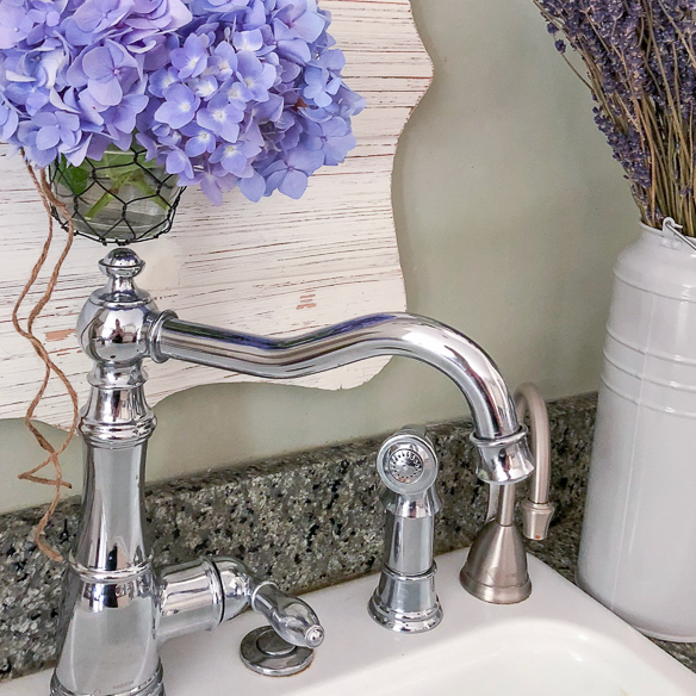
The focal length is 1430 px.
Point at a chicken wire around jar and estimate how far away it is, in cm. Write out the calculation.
Location: (116, 197)
Endpoints: (49, 185), (176, 206)
Apparent size = √((176 − 49)² + (206 − 185)²) = 129 px
Physical size ≈ 8.1 cm
Distance from the camera = focal length × physical size / apparent size = 1430 × 8.1 / 129 = 89.8 cm
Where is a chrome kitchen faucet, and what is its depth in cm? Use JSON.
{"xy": [205, 586], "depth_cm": 99.3}
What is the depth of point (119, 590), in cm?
95.6
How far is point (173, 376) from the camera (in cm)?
106.2
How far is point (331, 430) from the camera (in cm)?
116.4
